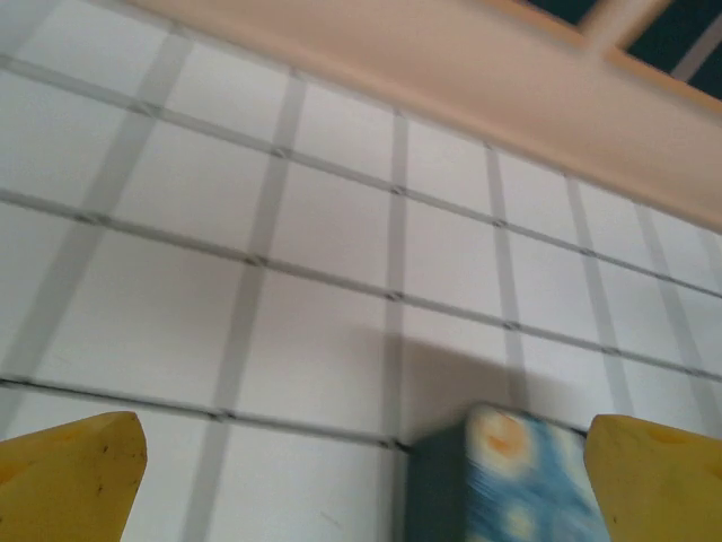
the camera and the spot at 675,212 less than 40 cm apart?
No.
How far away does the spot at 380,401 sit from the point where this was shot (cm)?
About 27.7 cm.
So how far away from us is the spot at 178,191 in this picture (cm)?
About 29.6 cm.
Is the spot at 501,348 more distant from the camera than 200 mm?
Yes.
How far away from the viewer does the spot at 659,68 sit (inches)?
About 16.1 in.
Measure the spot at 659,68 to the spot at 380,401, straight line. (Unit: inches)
About 15.8 in.
